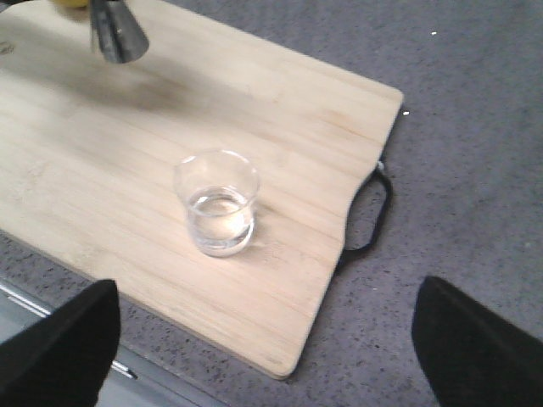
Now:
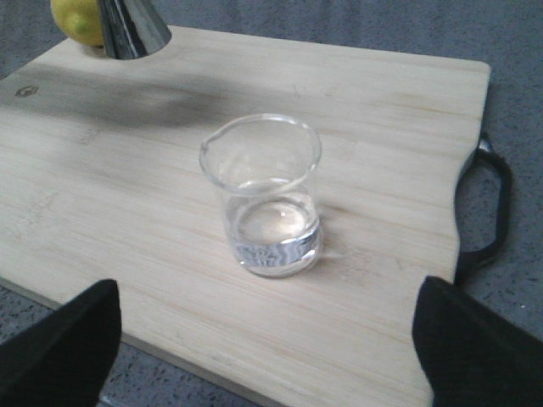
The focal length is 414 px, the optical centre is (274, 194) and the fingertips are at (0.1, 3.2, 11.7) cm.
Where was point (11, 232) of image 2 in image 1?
[11, 195]
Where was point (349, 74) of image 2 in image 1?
[295, 82]
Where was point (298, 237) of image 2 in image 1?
[236, 235]
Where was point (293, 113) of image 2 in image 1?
[245, 115]
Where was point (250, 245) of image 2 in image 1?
[203, 234]
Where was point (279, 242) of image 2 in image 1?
[224, 238]
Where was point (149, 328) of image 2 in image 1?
[127, 285]
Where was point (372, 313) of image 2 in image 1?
[278, 288]
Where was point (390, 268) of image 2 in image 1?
[295, 258]
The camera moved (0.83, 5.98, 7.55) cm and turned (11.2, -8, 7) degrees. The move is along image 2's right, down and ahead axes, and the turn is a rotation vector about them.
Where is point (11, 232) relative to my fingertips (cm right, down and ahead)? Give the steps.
Same point in image 1: (11, 195)
Lens distortion: small
Without the rotation = (11, 195) rotated by (-11.2, 8, -7) degrees = (87, 301)
Shift in x = 87 - 11 = 76 px
Pixels from centre = 87 - 274 = -187 px
Depth = (focal length · move right - pixels from centre · move ahead) / shift = (414 · 0.83 - (-187) · 7.55) / 76 = (343.62 - (-1411.85)) / 76 = 1755.47 / 76 = 23.1 cm
Right of the camera ≈ -14.5 cm
Down from the camera ≈ 2.1 cm
From the fingertips = (right, down, depth) - fingertips = (-14.5, 2.1, 23.1) - (0.1, 3.2, 11.7) = (-14.6, -1.1, 11.4) cm
Between the fingers? no
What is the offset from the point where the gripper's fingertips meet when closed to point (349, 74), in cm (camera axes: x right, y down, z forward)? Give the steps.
Same point in image 1: (295, 82)
Lens distortion: small
Without the rotation = (295, 82) rotated by (-11.2, 8, -7) degrees = (343, 159)
Shift in y = 159 - 74 = 85 px
Pixels from centre = 159 - 194 = -35 px
Depth = (focal length · move down - pixels from centre · move ahead) / shift = (414 · 5.98 - (-35) · 7.55) / 85 = (2475.72 - (-264.25)) / 85 = 2739.97 / 85 = 32.2 cm
Right of the camera = (x - centre x) · depth / focal length = (349 - 274) · 32.2 / 414 = 5.8 cm
Down from the camera = (y - centre y) · depth / focal length = (74 - 194) · 32.2 / 414 = -9.3 cm
From the fingertips = (right, down, depth) - fingertips = (5.8, -9.3, 32.2) - (0.1, 3.2, 11.7) = (5.7, -12.5, 20.5) cm
Between the fingers? no
